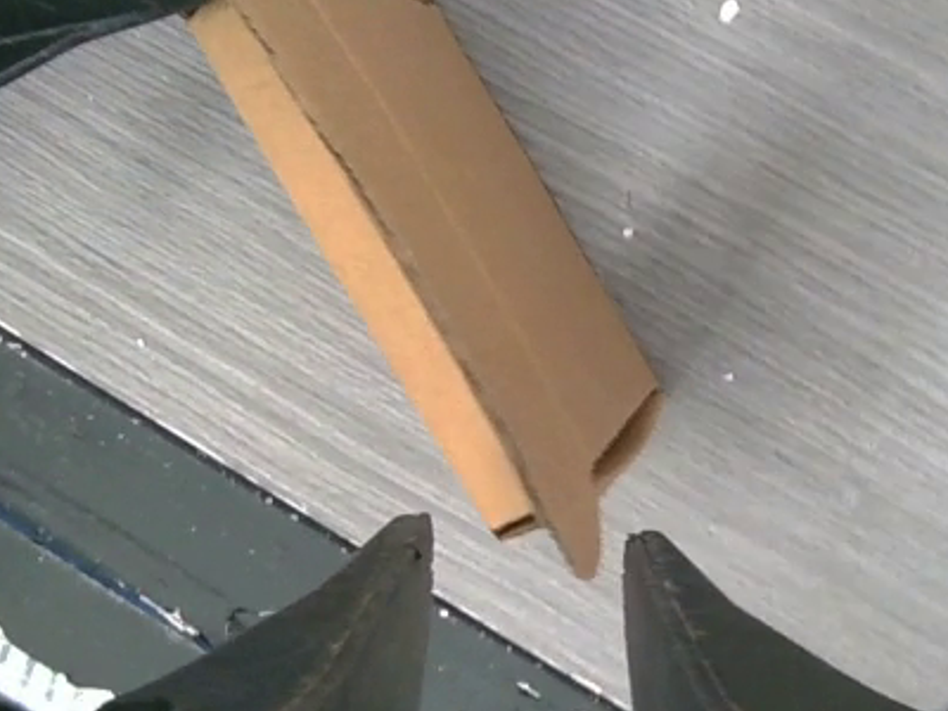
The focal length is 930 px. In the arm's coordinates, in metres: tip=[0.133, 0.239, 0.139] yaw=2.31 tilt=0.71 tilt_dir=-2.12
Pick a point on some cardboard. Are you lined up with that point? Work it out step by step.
Cardboard: at (335, 55)
Spot straight below the gripper: (584, 472)
Offset right in the picture: about -0.051 m
Offset up in the picture: about 0.085 m
Picture right, in the arm's axes = (cos(yaw), sin(yaw)) = (cos(2.31), sin(2.31)) = (-0.674, 0.739)
Picture up, in the arm's axes = (-sin(yaw), cos(yaw)) = (-0.739, -0.674)
Move = offset right * picture right + offset up * picture up = -0.051 * (-0.674, 0.739) + 0.085 * (-0.739, -0.674) = (-0.028, -0.095) m
Target = tip + move = (0.133, 0.239) + (-0.028, -0.095) = (0.105, 0.144) m
Length of the move = sqrt((-0.028)^2 + (-0.095)^2) = 0.099 m
Lined up (within 0.02 m)? 0.099 >= 0.02, so no
